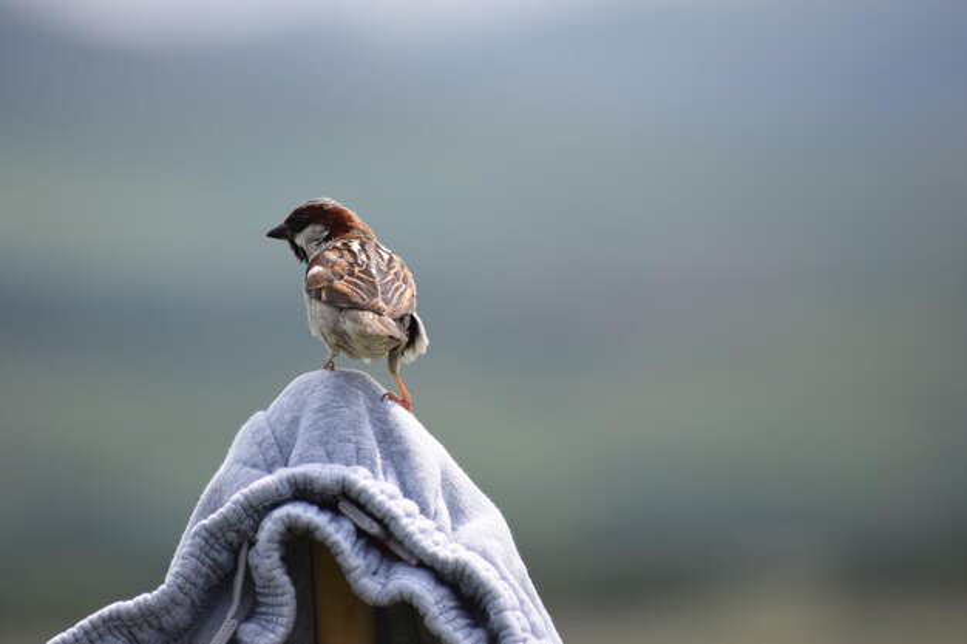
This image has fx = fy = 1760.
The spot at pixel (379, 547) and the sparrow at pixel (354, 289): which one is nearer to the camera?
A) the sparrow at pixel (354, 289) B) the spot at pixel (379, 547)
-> B
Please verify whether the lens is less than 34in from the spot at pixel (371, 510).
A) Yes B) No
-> A
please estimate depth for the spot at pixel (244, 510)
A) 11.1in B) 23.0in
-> B
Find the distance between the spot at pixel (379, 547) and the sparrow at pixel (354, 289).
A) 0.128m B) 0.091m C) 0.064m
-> A
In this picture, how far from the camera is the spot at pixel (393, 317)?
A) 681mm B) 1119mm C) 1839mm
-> A
